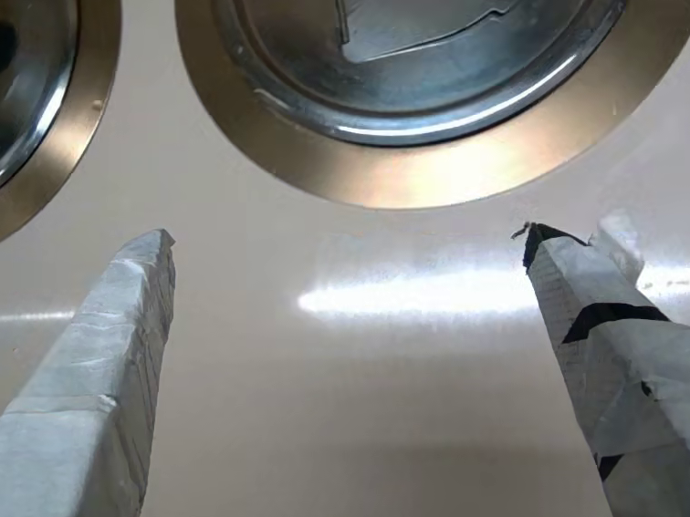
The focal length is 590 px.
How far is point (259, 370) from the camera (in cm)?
33.0
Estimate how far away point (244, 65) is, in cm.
34.6
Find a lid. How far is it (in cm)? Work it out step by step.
Position in the image: (412, 36)
Edges: (231, 42), (600, 42)
Apparent size = 600 − 231 = 369 px
Physical size ≈ 19.9 cm
Depth = focal length × physical size ÷ apparent size = 590 × 19.9 ÷ 369 = 31.8 cm
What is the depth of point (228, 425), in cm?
33.3
